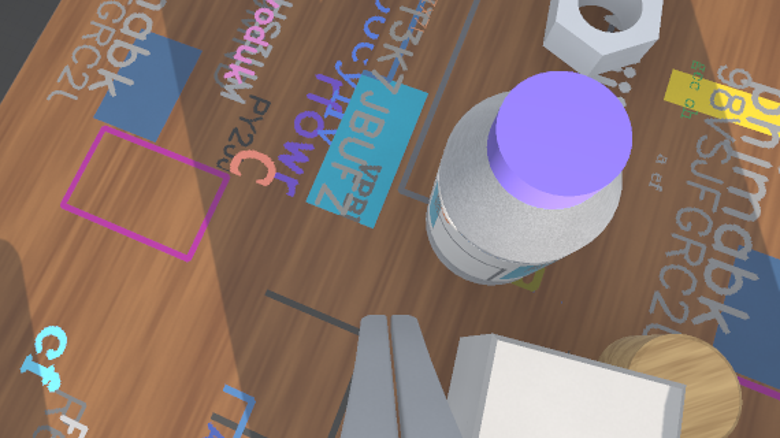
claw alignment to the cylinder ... right by 0.10 meters and down by 0.03 meters
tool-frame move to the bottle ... right by 0.03 meters, up by 0.04 meters and back by 0.00 meters
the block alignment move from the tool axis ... right by 0.04 meters and down by 0.02 meters
